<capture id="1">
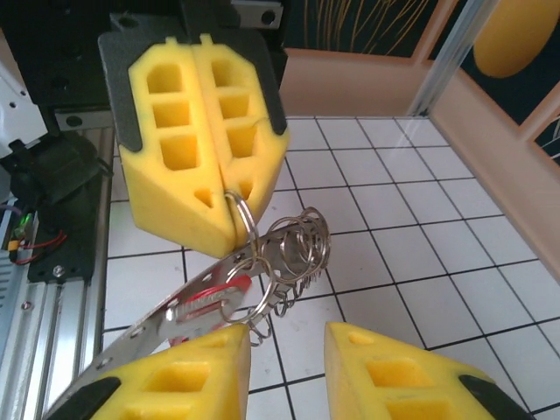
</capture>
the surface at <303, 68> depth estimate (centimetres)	73.5
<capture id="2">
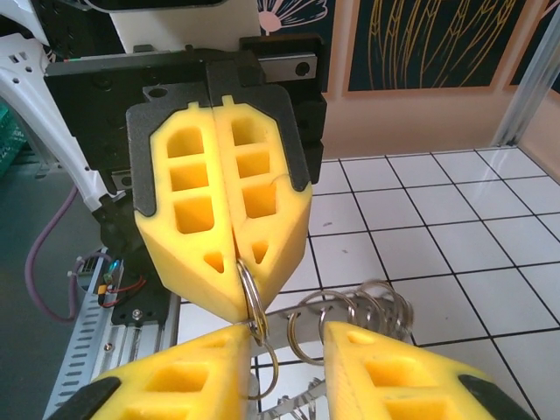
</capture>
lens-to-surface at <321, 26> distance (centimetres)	61.2
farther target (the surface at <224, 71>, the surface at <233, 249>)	surface at <224, 71>
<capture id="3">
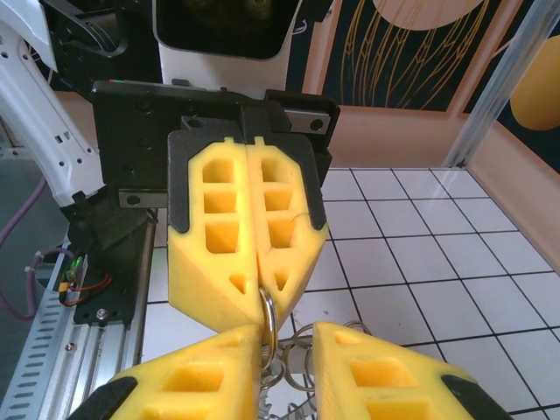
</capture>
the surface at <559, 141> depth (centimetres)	65.5
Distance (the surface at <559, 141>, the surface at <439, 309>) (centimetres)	42.5
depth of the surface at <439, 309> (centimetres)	53.1
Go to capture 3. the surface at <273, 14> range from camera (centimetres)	11.8
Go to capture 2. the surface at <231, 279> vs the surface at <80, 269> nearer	surface at <231, 279>
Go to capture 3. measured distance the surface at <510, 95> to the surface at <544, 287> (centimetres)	42.4
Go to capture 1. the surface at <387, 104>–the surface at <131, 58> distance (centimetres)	86.0
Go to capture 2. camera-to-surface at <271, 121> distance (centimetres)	11.1
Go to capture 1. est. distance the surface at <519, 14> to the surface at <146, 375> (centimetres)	86.2
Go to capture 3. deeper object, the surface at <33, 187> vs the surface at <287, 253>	surface at <33, 187>
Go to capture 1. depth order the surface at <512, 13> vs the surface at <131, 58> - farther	surface at <512, 13>
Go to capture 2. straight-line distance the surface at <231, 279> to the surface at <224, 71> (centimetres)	7.2
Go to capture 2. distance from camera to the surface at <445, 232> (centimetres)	57.1
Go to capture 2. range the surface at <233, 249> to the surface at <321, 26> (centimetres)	62.8
